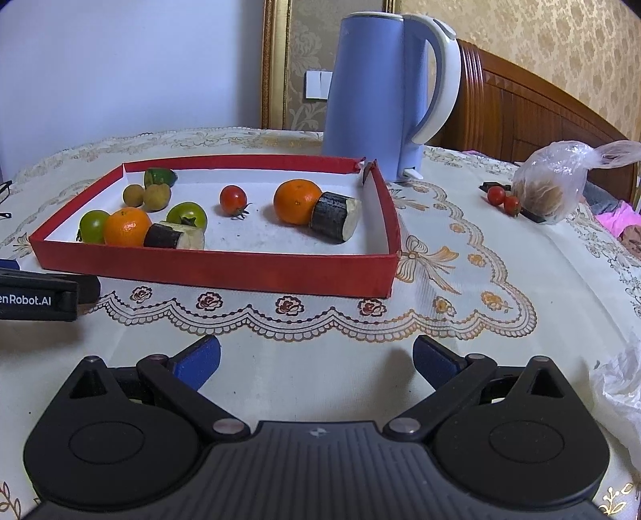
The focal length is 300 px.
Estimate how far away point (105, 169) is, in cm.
37.6
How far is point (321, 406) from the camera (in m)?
0.12
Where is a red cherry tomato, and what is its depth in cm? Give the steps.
Location: (233, 199)
Edges: (231, 217), (235, 185)
Apparent size = √((235 - 231)² + (217 - 185)²) = 32 px
Actual size ≈ 2.7 cm
Distance from the camera = focal length · actual size / apparent size = 300 · 2.7 / 32 = 25.3 cm
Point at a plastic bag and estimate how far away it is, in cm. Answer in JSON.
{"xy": [557, 182], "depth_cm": 25.5}
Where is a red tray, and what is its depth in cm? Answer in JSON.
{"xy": [216, 270], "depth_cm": 16.9}
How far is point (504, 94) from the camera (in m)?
0.75
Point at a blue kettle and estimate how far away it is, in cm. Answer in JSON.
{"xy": [385, 88], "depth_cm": 28.9}
